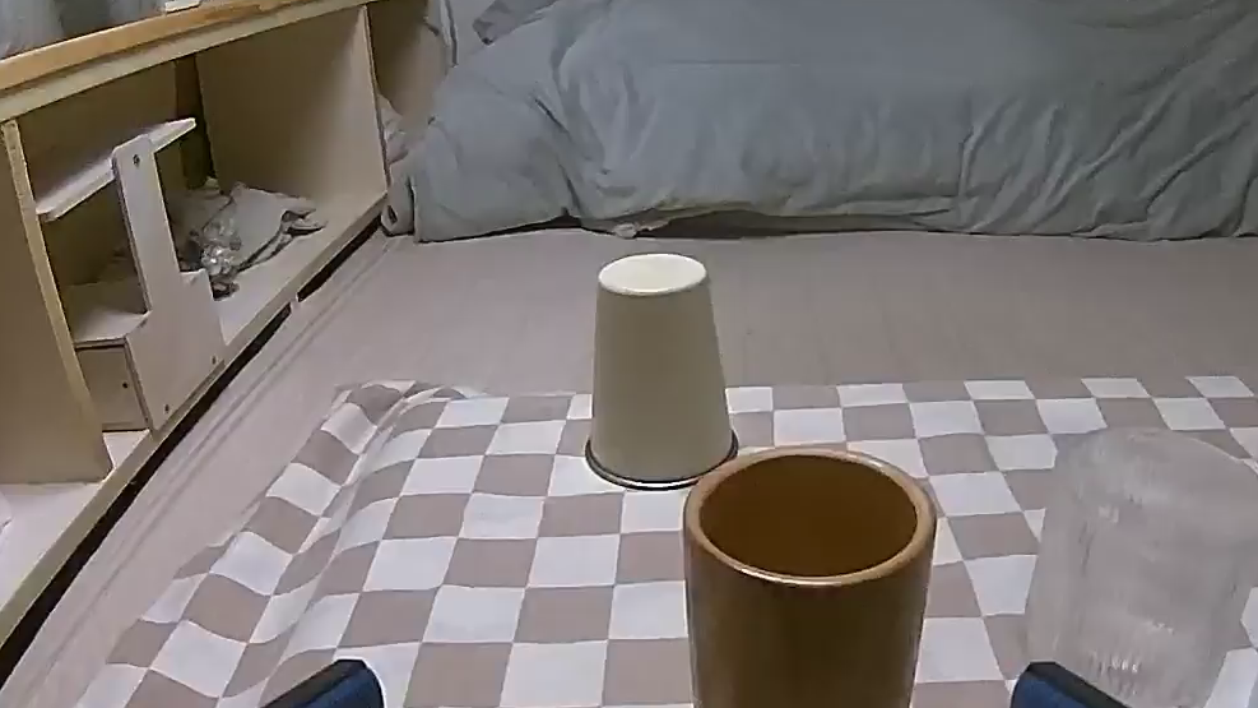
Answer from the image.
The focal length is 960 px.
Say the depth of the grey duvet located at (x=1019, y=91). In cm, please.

Its depth is about 108.2 cm.

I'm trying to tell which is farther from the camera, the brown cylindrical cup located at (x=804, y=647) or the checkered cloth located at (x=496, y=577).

Looks like the checkered cloth.

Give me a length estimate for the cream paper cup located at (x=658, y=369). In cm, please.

My estimate is 12.3 cm.

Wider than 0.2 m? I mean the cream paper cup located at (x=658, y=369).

No

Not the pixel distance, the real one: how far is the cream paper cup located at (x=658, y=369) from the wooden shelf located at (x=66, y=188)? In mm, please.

Somewhere around 434 mm.

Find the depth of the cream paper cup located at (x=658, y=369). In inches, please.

That's 18.9 in.

